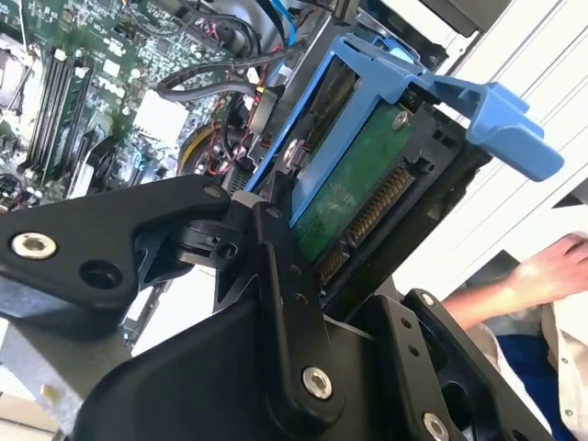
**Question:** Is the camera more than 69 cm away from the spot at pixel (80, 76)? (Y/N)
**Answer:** N

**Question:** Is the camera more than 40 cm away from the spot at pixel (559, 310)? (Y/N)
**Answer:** Y

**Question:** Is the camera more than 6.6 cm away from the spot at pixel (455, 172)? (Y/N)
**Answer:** Y

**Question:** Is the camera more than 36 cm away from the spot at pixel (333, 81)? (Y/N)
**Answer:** N

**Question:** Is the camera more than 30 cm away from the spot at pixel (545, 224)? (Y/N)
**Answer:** Y

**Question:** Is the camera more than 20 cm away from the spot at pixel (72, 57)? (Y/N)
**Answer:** Y

